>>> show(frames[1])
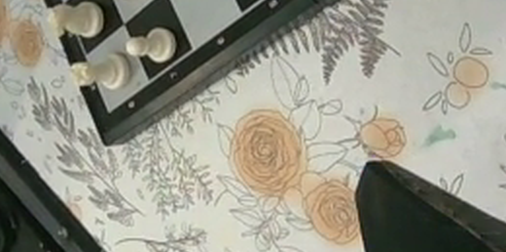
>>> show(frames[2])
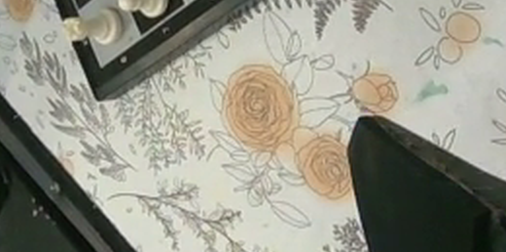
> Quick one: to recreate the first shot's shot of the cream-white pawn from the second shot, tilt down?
No.
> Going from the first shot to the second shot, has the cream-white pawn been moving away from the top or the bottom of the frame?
The bottom.
